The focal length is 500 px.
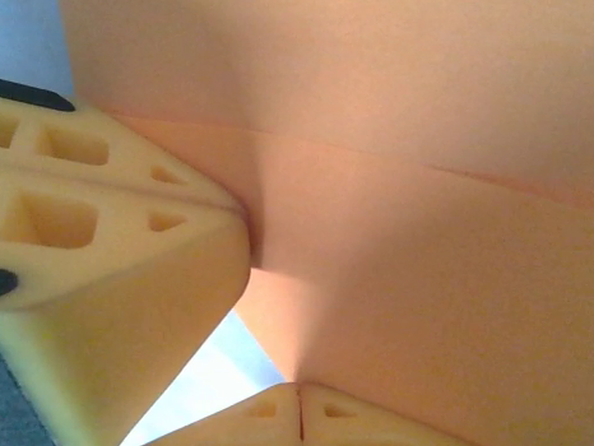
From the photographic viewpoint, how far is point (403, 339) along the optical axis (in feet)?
0.24

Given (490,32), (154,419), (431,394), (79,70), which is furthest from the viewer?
(154,419)

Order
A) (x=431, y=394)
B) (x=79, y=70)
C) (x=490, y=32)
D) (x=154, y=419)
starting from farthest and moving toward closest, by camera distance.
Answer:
(x=154, y=419) > (x=79, y=70) > (x=431, y=394) > (x=490, y=32)

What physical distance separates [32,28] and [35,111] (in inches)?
1.22

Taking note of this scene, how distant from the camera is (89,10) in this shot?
88 mm

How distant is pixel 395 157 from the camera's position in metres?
0.06

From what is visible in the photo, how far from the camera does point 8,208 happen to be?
0.06 m

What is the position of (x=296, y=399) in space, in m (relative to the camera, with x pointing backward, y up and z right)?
(-0.083, -0.029, 0.000)

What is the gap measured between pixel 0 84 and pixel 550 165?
84 mm

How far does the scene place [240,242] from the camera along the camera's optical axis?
3.12 inches

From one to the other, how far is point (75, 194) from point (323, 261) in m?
0.04

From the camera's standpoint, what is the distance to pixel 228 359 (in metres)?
0.10

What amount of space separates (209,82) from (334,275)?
0.04 m

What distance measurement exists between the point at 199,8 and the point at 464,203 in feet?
0.15

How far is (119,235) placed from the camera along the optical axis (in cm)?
6.5

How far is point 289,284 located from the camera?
0.08m

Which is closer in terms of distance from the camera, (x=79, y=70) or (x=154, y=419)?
(x=79, y=70)

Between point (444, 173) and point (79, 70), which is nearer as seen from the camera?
point (444, 173)

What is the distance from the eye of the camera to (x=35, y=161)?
7.1 cm

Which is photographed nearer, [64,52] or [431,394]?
[431,394]

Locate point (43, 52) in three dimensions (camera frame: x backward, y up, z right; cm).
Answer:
(-10.1, 3.4, -5.1)

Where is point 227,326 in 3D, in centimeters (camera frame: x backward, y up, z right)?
(-9.9, -2.1, -1.4)
